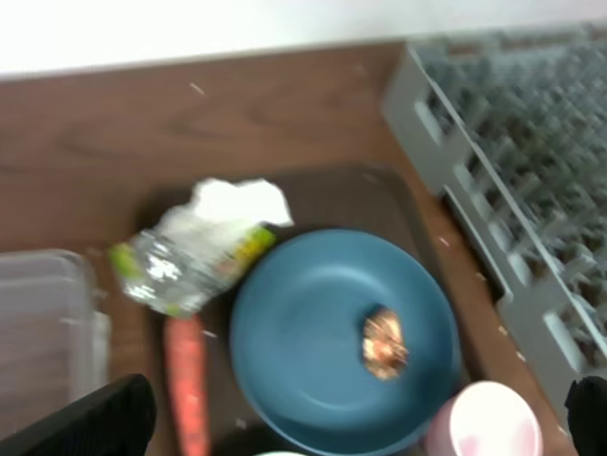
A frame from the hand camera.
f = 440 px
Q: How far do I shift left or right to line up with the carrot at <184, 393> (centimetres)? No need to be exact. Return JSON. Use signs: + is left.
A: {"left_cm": 15}
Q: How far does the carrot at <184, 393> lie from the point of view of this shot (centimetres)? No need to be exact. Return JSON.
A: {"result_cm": 35}
